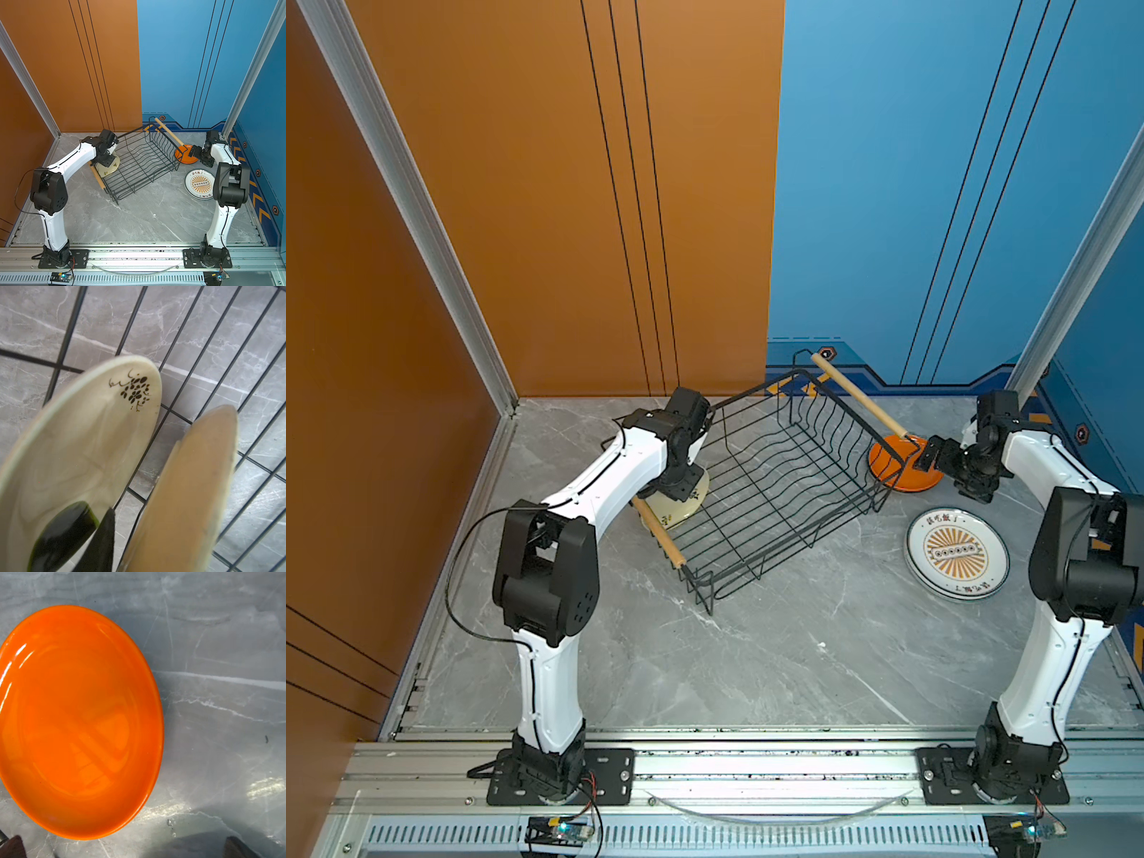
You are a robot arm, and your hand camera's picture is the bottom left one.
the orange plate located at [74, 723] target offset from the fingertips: left by 3.8 centimeters; up by 2.7 centimeters; forward by 7.8 centimeters
